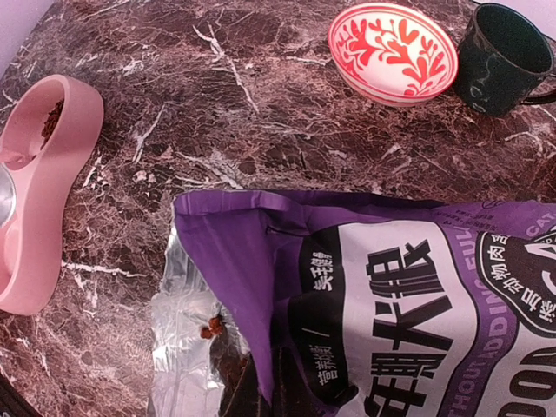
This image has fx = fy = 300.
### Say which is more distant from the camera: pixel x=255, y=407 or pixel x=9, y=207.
I'd go with pixel x=9, y=207.

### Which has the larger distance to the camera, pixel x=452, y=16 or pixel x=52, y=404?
Pixel x=452, y=16 sits farther back.

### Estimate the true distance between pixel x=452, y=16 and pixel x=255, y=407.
Estimated: 0.432 metres.

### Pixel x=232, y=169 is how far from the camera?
0.265 metres.

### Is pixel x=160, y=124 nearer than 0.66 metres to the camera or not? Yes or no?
Yes.

